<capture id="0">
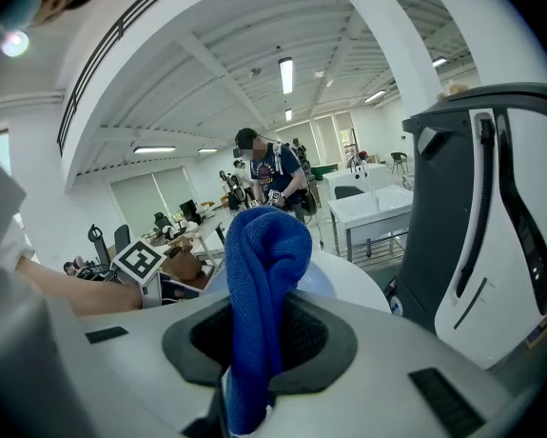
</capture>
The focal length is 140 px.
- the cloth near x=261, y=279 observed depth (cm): 8
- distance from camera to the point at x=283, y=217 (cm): 10
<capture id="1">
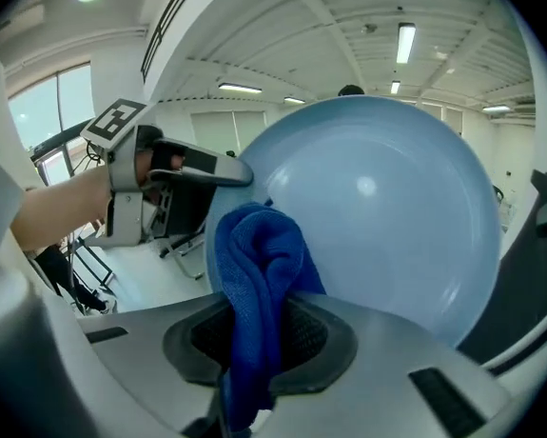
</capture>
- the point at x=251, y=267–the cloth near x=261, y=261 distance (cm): 1
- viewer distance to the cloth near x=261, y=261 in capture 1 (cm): 9
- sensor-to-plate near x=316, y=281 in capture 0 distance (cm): 34
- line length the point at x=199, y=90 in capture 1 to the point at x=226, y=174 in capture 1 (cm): 434
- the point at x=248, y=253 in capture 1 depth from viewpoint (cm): 9
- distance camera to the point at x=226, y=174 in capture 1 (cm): 14
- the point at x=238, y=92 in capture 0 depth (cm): 208
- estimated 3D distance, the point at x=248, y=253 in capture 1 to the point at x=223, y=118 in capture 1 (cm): 543
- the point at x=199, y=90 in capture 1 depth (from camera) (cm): 254
